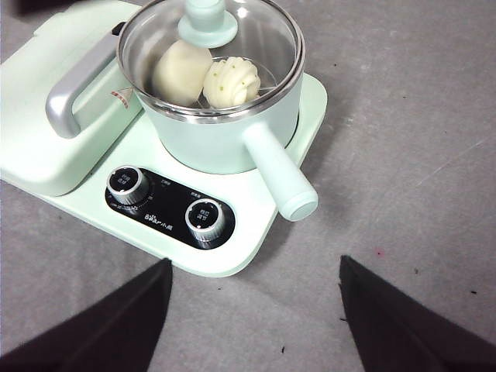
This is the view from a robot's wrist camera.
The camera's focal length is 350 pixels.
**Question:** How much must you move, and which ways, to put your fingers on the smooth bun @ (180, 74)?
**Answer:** Expressed in the hand's own frame, the displacement to the smooth bun @ (180, 74) is 69 millimeters left, 50 millimeters up and 237 millimeters forward.

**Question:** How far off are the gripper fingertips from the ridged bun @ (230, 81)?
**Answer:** The separation between the fingertips and the ridged bun @ (230, 81) measures 236 millimeters.

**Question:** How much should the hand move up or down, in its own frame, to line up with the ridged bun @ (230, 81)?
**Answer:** The TCP, moving up or down in the tool frame to center on the ridged bun @ (230, 81), needs to go 44 millimeters up.

